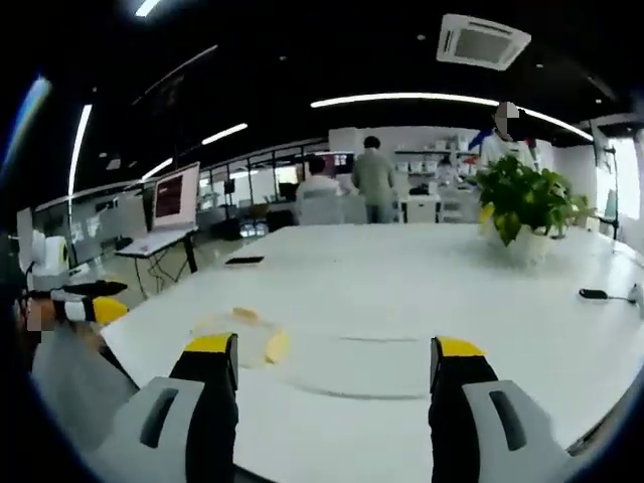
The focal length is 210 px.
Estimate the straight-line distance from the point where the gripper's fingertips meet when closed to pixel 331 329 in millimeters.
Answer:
233

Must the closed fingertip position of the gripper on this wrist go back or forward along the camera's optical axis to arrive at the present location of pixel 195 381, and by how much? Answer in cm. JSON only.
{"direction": "back", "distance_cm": 6.9}

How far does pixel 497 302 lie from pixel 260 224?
16.257 feet

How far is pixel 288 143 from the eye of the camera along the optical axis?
5049 millimetres

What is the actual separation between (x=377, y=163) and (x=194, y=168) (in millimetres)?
2529

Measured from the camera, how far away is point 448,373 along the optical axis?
0.211 feet

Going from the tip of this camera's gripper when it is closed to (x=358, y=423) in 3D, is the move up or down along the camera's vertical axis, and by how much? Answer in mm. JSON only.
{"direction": "down", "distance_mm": 135}

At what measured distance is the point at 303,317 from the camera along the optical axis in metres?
0.385

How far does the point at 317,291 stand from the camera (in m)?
0.486

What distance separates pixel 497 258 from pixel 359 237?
0.586 m

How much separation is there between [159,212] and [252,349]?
2.871 ft

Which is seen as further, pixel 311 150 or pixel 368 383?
pixel 311 150

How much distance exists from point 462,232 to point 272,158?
5155 millimetres

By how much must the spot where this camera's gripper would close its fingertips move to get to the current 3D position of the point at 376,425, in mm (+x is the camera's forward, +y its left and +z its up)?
(32, -38, -135)

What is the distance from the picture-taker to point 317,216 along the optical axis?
171.1 centimetres

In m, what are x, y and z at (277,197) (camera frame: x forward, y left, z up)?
(4.974, 1.274, 1.141)

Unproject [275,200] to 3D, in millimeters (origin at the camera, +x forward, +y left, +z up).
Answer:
(4940, 1313, 1060)

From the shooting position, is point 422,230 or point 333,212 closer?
point 422,230

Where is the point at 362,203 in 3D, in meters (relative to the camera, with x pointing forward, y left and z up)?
(1.618, -0.256, 0.318)

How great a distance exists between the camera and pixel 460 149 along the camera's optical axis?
13.352 ft

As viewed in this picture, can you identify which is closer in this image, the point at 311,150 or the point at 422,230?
the point at 422,230

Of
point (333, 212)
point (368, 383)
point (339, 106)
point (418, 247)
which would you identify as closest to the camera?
point (368, 383)

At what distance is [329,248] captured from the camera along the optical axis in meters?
0.832

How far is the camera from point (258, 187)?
5.100m

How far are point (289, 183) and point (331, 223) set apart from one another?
345.1 cm

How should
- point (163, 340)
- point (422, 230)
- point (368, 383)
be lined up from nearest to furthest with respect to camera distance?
point (368, 383) < point (163, 340) < point (422, 230)

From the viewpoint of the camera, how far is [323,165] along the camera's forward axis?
274.5 cm
